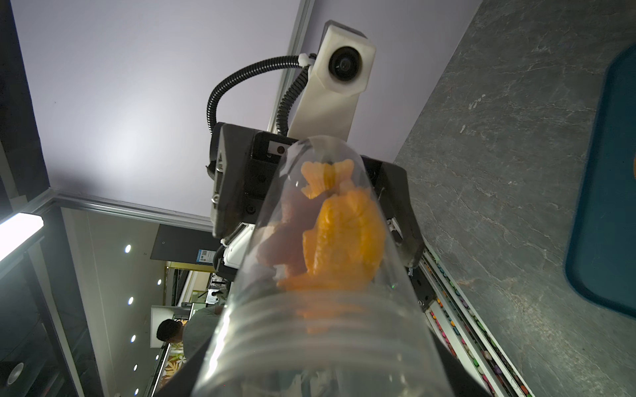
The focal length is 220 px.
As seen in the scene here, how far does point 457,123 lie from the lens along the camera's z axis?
20.08 inches

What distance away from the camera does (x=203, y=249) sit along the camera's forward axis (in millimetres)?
867

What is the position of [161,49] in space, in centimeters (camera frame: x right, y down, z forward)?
(-35.4, -29.8, 49.6)

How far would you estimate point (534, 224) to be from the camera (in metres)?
0.339

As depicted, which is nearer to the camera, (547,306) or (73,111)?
(547,306)

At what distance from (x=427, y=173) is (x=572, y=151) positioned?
0.860 feet

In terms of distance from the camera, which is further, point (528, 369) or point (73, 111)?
point (73, 111)

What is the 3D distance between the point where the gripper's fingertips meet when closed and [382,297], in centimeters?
3.9

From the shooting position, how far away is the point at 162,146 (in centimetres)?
60.2

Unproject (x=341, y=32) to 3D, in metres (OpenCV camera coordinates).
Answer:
(0.012, -0.083, 0.123)

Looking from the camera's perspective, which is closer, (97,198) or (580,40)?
(580,40)

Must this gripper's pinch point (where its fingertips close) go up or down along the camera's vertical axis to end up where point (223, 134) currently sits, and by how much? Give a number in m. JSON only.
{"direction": "up", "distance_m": 0.084}

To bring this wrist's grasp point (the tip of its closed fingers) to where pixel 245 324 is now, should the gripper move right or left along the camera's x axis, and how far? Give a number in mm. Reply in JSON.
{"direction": "left", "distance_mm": 20}

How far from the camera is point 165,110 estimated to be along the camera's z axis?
1.833 ft

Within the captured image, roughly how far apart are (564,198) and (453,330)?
277 millimetres

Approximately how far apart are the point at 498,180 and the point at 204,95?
660 mm

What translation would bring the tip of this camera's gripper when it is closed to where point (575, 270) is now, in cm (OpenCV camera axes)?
(32.8, 4.3, 19.1)

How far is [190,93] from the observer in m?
0.547

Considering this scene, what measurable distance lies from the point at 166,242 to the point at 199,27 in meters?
0.676

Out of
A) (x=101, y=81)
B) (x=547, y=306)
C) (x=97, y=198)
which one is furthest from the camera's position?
(x=97, y=198)

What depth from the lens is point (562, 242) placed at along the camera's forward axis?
0.306 meters

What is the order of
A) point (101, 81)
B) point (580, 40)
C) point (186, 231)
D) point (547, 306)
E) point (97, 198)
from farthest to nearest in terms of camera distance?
1. point (186, 231)
2. point (97, 198)
3. point (101, 81)
4. point (580, 40)
5. point (547, 306)

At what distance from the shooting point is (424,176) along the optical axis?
22.41 inches

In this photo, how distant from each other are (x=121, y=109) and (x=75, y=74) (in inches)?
3.76

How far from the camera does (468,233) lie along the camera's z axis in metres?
0.433

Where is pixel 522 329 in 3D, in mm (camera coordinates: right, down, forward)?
(298, 188, 327)

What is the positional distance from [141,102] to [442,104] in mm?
746
